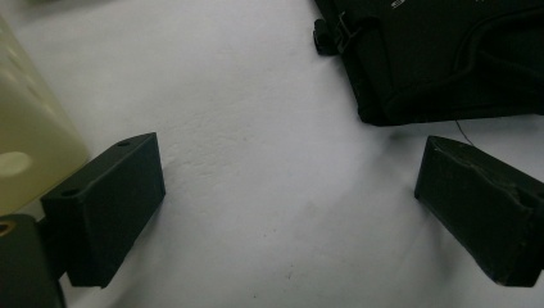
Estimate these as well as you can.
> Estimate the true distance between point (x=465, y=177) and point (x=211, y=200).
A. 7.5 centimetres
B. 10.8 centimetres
A
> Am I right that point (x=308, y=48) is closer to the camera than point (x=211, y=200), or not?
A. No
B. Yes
A
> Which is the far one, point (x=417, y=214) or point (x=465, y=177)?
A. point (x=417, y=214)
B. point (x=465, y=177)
A
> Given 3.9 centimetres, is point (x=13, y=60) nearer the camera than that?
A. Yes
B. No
B
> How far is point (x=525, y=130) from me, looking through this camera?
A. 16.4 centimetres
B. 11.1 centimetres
B
